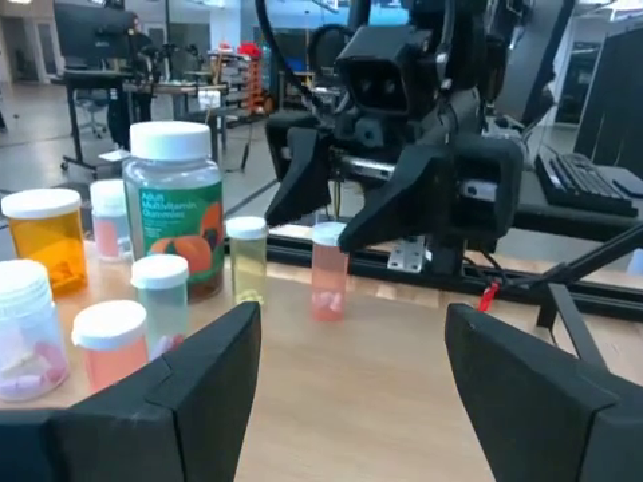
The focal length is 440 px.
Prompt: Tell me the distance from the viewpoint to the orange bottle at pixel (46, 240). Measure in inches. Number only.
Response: 10.9

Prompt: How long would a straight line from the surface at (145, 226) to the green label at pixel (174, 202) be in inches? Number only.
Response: 1.0

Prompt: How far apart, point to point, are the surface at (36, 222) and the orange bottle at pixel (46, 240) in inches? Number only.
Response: 0.5

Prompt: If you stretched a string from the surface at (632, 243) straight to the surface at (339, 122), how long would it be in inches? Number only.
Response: 19.4

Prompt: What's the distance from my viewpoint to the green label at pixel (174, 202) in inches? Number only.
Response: 10.4

